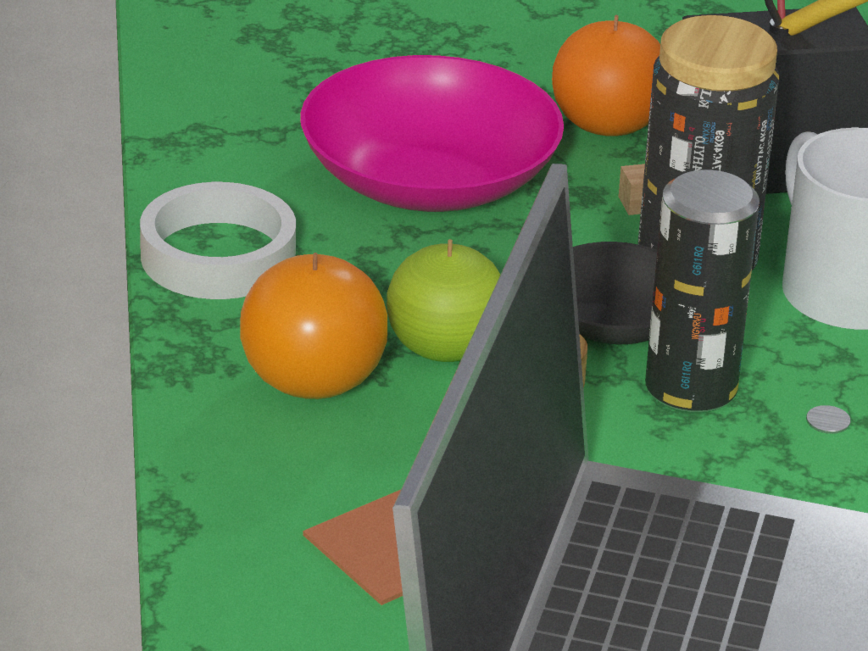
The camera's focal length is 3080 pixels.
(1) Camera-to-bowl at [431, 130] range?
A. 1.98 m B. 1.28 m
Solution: A
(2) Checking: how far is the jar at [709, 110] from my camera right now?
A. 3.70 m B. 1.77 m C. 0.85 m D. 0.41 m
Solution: B
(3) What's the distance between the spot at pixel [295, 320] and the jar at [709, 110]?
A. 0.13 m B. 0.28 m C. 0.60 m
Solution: B
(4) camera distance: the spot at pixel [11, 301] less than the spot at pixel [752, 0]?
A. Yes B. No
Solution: B
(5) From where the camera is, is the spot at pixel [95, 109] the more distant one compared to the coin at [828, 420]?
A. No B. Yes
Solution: B
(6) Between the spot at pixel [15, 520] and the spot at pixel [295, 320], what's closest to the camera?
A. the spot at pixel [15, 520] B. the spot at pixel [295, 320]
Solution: B
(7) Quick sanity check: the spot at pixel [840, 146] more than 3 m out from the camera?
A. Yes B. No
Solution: B
